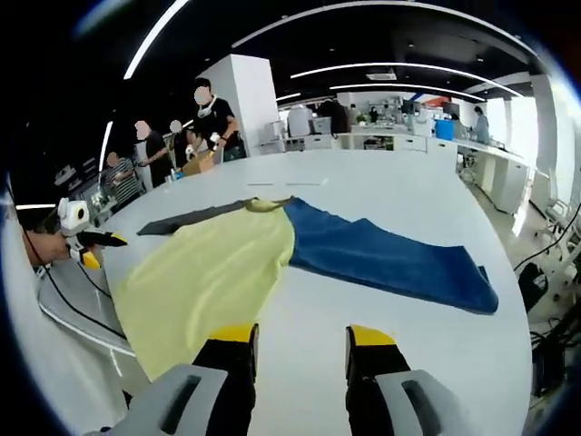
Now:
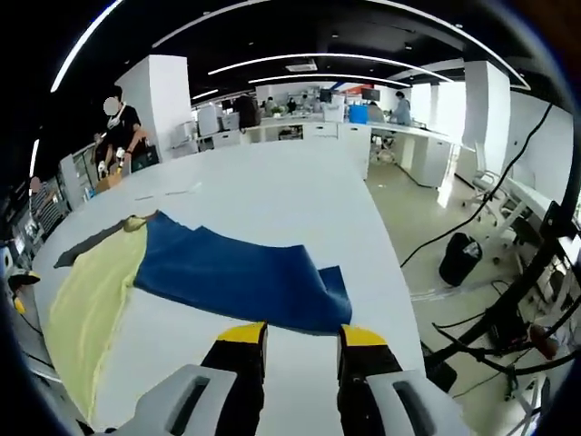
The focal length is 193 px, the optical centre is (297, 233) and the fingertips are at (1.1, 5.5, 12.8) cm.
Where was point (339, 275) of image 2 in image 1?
[485, 273]
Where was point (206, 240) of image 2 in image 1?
[368, 231]
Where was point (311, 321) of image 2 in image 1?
[476, 303]
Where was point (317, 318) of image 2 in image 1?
[480, 301]
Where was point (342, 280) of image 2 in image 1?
[487, 277]
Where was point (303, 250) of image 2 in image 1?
[464, 250]
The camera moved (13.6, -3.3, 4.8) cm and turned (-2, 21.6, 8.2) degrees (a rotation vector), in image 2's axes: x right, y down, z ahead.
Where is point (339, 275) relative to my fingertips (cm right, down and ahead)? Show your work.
Match in image 1: (485, 273)
Lens distortion: too large to triangulate
Depth ~ 20.2 cm
Right of the camera = (x - centre x) * depth / focal length = (339 - 297) * 20.2 / 193 = 4.4 cm
Down from the camera = (y - centre y) * depth / focal length = (275 - 233) * 20.2 / 193 = 4.4 cm
Offset = (right, down, depth) - fingertips = (4.4, 4.4, 20.2) - (1.1, 5.5, 12.8) = (3.3, -1.1, 7.4) cm
Would closing now pinch that exact spot? no
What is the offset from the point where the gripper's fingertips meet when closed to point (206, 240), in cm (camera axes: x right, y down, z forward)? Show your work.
Match in image 1: (368, 231)
Lens distortion: too large to triangulate
Depth ~ 27.3 cm
Right of the camera ~ -14.0 cm
Down from the camera ~ 1.0 cm
Offset = (right, down, depth) - fingertips = (-14.0, 1.0, 27.3) - (1.1, 5.5, 12.8) = (-15.1, -4.5, 14.5) cm
Would closing now pinch that exact spot? no
